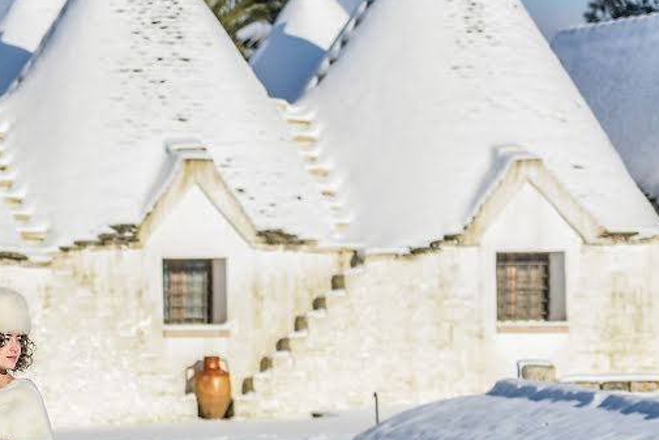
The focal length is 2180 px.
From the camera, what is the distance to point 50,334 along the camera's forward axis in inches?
1069

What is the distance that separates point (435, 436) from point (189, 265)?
9523mm

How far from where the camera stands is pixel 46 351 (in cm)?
2708

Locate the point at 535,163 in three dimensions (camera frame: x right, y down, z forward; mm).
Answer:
(2797, -761, 29681)

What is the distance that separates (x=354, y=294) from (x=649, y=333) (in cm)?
421

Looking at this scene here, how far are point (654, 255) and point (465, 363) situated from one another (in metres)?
3.16

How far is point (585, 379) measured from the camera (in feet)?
74.8

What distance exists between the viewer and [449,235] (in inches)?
1150

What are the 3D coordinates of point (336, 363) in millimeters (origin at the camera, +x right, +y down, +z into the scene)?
(85, 1869, 28416)

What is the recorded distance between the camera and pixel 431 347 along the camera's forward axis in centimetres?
2884

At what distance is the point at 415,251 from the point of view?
29003 mm

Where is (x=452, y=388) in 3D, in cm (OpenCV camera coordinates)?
(161, 221, 2875)

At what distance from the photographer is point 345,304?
93.6ft

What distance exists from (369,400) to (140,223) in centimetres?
380

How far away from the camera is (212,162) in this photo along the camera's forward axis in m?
28.4

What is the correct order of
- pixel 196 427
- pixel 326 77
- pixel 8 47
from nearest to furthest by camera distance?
1. pixel 196 427
2. pixel 326 77
3. pixel 8 47

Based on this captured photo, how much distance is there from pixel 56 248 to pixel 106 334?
1.25m

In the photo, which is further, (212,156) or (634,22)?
(634,22)

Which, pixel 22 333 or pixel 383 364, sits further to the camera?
pixel 383 364

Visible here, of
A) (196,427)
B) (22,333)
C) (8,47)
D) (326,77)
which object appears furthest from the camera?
(8,47)

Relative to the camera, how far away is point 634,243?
1177 inches

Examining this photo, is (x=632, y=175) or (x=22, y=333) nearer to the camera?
(x=22, y=333)

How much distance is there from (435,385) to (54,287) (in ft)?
17.1
